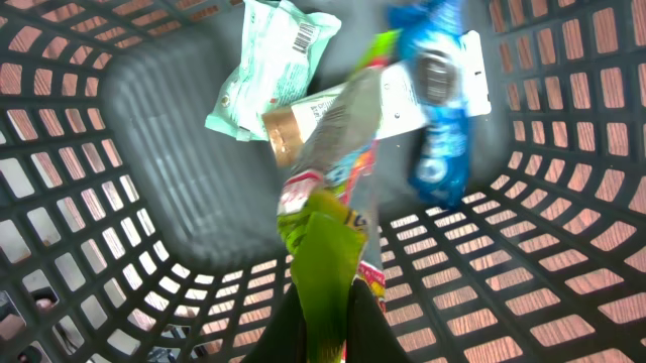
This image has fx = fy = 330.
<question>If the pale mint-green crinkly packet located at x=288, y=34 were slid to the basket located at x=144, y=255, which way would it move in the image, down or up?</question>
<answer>down</answer>
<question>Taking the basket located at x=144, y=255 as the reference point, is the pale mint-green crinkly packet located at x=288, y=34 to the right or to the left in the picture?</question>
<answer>right</answer>
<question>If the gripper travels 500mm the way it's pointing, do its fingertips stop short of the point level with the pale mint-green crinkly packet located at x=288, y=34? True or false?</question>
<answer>false</answer>
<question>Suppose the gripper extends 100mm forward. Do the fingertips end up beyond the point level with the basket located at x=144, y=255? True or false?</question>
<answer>false</answer>
